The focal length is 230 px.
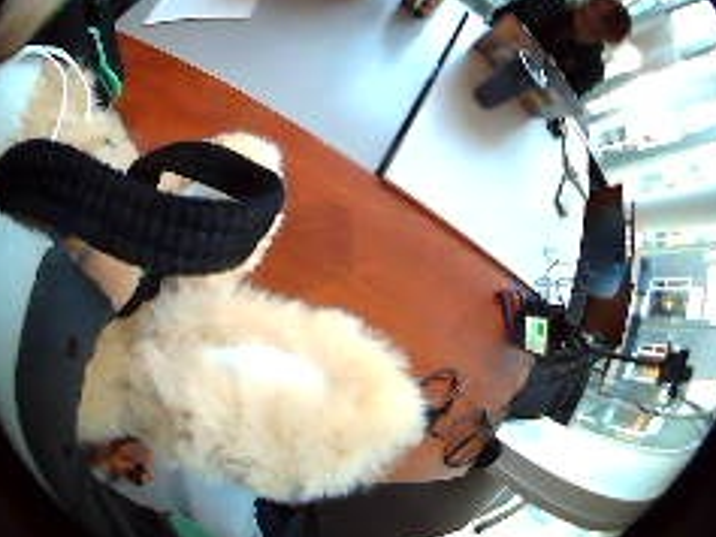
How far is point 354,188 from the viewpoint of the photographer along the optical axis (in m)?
0.371

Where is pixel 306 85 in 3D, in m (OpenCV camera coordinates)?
(-0.095, -0.325, 0.320)

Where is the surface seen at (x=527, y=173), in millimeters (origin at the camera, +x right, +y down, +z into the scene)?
(442, -223, 467)

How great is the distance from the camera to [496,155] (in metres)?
0.433

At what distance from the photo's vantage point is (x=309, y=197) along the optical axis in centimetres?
35.2

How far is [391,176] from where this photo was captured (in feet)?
1.216

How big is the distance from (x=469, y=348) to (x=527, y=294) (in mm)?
224

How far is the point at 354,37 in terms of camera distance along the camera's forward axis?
0.323 meters

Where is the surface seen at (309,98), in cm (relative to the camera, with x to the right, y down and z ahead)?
(-8.7, -29.8, 32.5)

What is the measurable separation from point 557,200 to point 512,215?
0.245 metres

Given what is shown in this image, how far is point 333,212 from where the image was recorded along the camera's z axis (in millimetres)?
366

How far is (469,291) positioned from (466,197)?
0.199 meters

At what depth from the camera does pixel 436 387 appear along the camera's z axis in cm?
47.7

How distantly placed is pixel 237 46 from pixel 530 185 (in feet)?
2.461

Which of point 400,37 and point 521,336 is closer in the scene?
point 400,37

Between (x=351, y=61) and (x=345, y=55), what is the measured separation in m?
0.019

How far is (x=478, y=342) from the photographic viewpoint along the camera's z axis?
49.7cm

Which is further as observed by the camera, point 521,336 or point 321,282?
point 521,336

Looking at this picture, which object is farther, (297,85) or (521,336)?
(521,336)

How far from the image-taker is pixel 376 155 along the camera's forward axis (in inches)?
14.75

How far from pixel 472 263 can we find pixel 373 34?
562 mm
